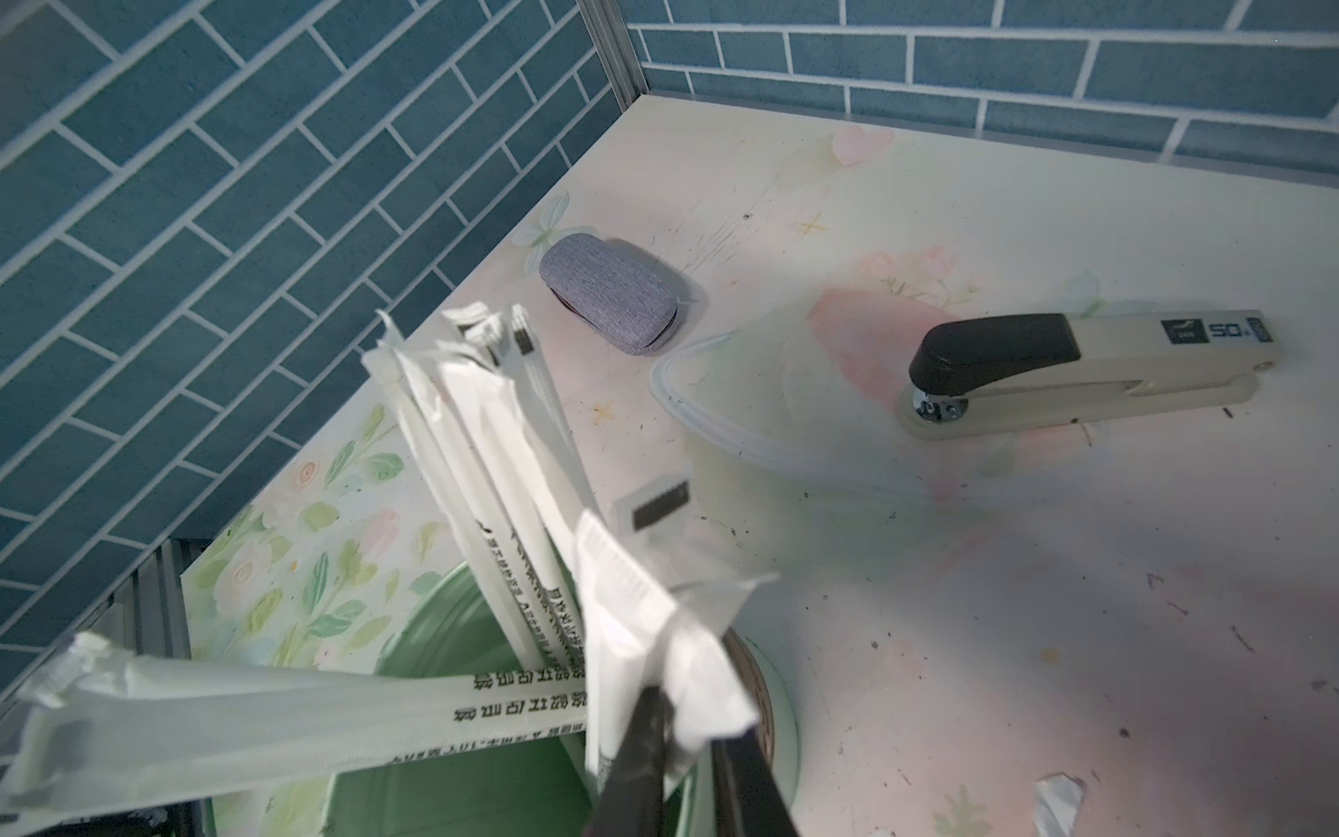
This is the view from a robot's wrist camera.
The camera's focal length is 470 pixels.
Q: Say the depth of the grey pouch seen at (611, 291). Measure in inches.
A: 14.8 inches
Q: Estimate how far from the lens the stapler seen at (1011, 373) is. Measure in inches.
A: 8.8 inches
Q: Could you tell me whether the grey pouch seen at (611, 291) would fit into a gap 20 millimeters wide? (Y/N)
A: N
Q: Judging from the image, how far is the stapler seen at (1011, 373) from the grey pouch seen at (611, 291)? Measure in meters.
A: 0.271 meters
